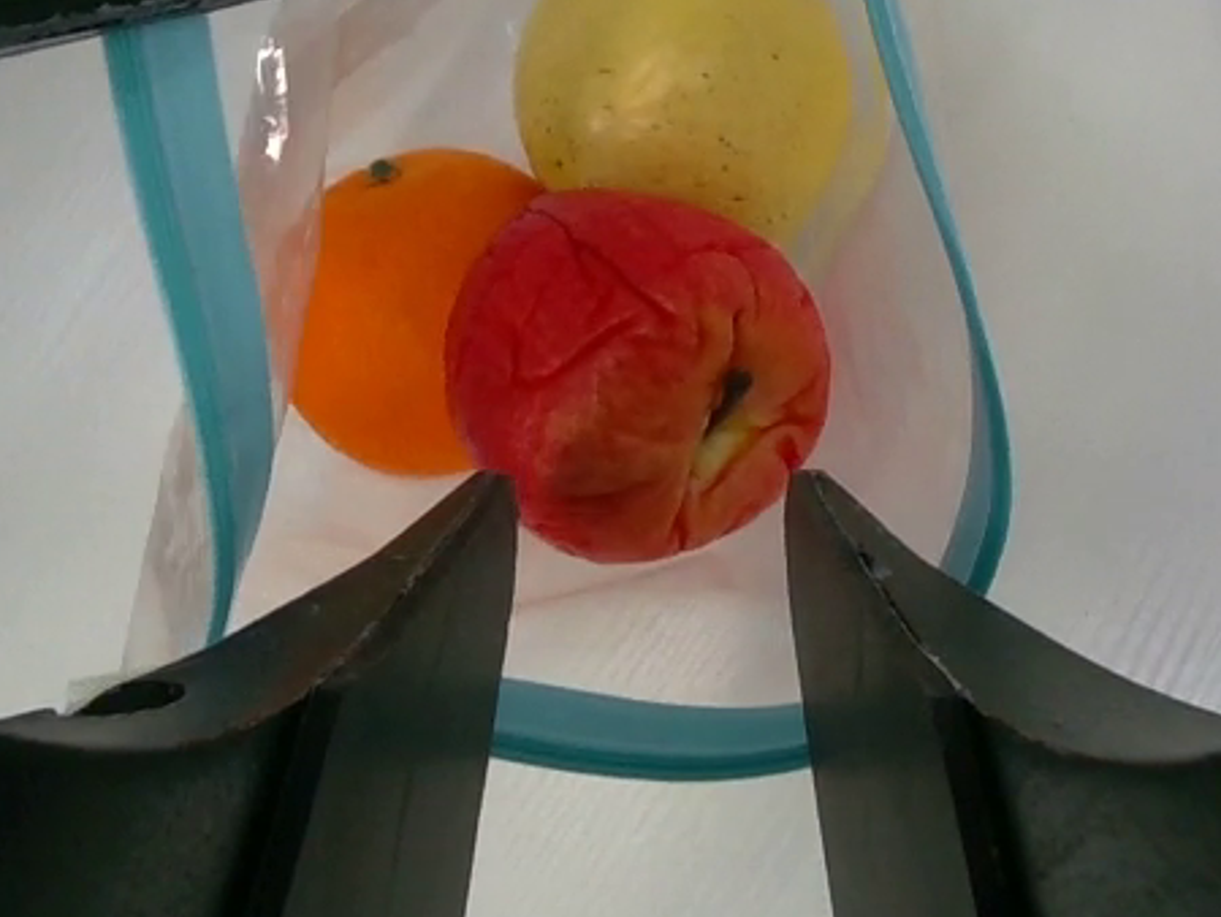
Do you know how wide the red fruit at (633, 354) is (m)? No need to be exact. 0.07 meters
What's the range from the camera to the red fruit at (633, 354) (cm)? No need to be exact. 17 centimeters
